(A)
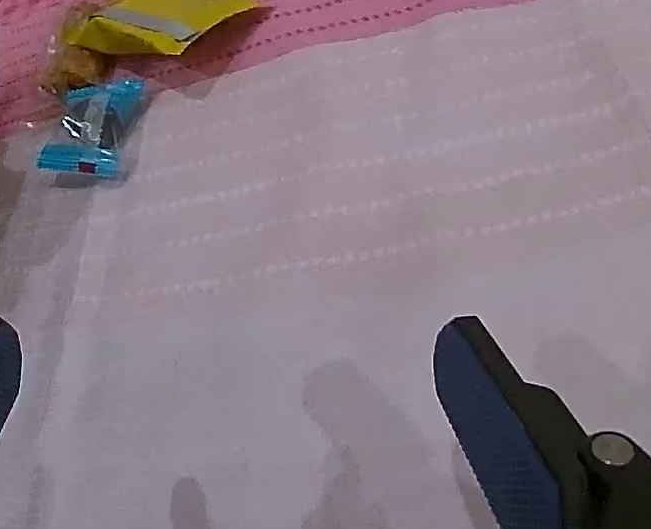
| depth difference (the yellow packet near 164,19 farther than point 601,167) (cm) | 7.5 |
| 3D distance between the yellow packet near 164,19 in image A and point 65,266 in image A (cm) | 13.3 |
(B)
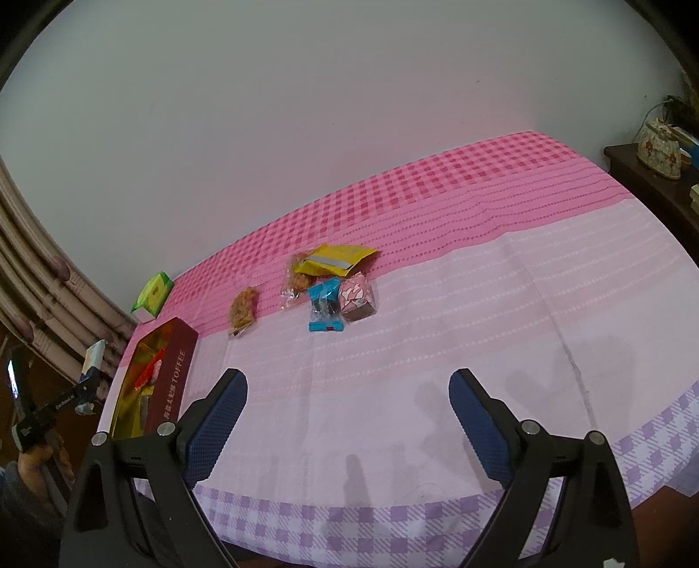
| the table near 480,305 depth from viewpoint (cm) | 23.1 |
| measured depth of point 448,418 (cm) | 17.9 |
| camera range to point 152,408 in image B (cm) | 27.5 |
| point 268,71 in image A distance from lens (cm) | 28.3 |
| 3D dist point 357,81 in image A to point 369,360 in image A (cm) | 12.7 |
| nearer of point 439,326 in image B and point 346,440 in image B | point 346,440 in image B |
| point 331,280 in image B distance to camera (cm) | 30.8 |
